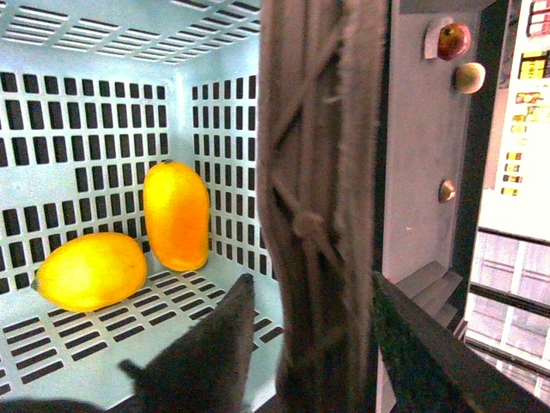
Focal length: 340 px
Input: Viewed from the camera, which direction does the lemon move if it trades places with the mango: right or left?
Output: right
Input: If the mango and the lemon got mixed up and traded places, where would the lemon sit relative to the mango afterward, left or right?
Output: right
